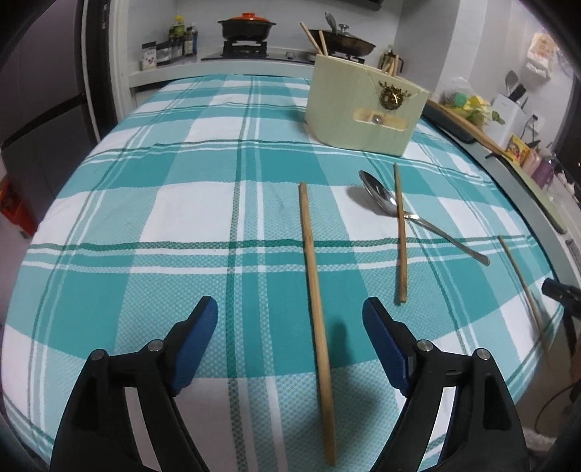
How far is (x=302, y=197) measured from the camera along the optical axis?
0.678 feet

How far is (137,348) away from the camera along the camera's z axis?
0.103m

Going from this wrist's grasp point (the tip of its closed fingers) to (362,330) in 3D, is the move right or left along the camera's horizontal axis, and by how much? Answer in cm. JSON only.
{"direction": "right", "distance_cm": 4.9}

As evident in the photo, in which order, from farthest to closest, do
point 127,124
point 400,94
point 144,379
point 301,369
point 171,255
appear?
point 127,124 → point 400,94 → point 171,255 → point 301,369 → point 144,379

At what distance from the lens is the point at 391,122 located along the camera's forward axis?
10.45 inches

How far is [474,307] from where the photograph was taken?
15.3 centimetres

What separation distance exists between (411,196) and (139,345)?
0.307 m

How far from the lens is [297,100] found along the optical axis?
42.2cm

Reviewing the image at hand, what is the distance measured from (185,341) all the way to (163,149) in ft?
0.846

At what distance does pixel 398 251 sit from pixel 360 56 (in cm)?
101.2

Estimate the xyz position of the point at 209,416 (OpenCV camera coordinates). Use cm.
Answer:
(-4.3, 9.5, 8.8)

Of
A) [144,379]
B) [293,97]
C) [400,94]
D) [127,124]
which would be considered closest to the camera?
[144,379]

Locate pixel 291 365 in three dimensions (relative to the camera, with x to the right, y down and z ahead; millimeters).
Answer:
(1, 72, 115)

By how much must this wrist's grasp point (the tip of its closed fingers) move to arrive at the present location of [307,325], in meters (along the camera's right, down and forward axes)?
(0.012, 0.018, 0.002)

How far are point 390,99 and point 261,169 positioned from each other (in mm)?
199

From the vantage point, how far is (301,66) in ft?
1.869

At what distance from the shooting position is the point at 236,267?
6.01 inches

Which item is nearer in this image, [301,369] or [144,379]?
[144,379]

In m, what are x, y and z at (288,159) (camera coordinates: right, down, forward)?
(0.000, -0.095, 0.252)

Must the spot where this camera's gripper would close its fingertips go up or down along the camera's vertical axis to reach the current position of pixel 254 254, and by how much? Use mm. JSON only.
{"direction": "up", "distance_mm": 25}

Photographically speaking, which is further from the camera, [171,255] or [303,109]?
[303,109]

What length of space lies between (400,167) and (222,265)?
28.5 centimetres

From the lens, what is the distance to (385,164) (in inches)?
11.27

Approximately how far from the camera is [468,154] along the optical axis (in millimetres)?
460

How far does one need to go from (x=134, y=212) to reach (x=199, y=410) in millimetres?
171

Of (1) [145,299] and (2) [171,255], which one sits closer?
(1) [145,299]

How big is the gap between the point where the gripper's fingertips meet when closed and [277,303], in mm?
13
